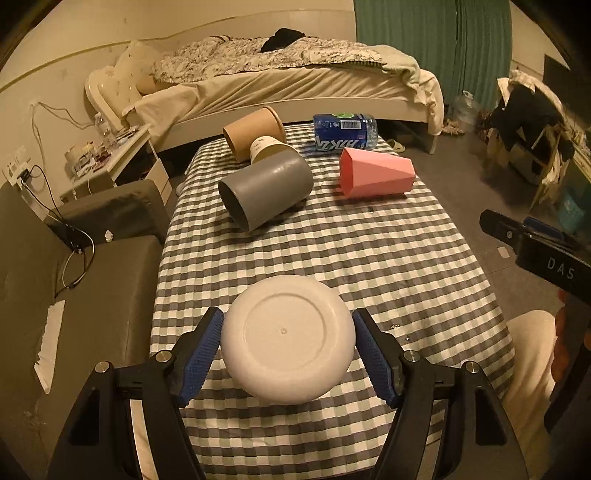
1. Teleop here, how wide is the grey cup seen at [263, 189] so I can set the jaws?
6.6 cm
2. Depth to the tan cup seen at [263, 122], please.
About 33.0 cm.
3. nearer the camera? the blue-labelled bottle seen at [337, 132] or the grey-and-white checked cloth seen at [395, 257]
The grey-and-white checked cloth is the nearer one.
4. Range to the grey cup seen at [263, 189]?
Close to 23.8 cm.
